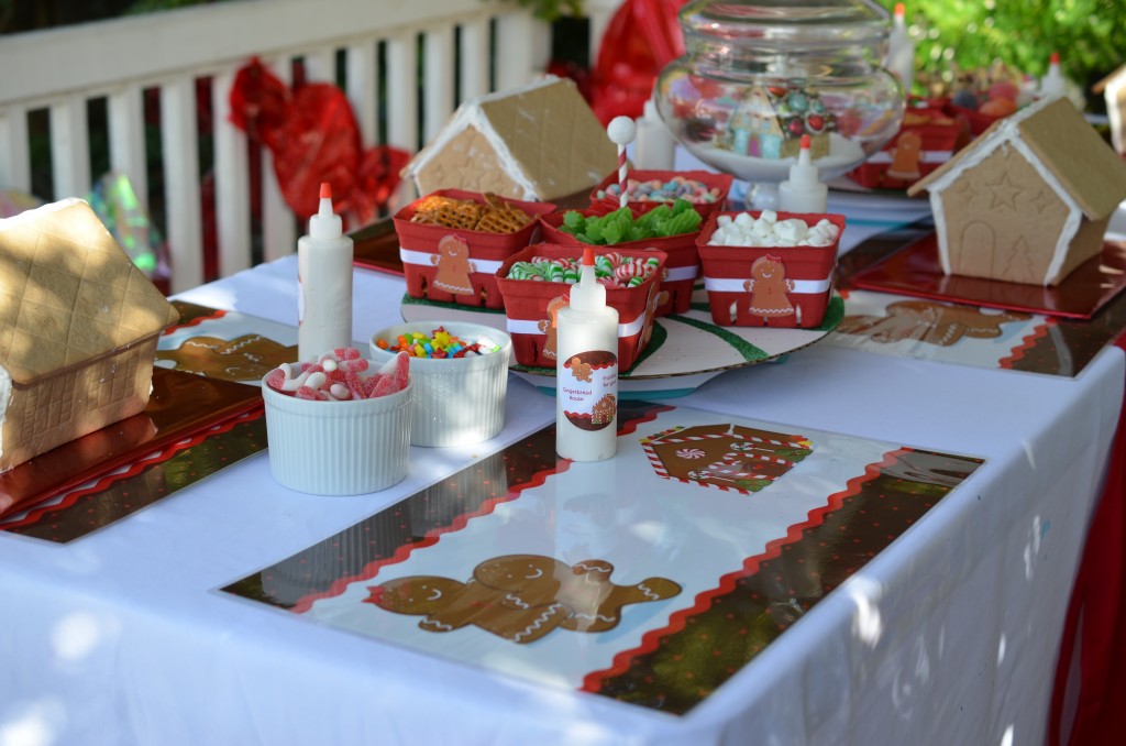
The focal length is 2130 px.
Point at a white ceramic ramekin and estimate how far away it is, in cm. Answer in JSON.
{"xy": [338, 441], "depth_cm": 141.2}
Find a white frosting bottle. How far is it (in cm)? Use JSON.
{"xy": [587, 372], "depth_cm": 147.0}
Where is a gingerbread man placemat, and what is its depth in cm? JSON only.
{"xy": [609, 576], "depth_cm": 133.2}
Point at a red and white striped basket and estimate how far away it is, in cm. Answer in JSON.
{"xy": [769, 278], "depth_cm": 167.5}
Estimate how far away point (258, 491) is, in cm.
143.7
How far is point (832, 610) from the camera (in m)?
1.297
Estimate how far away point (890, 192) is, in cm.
220.0
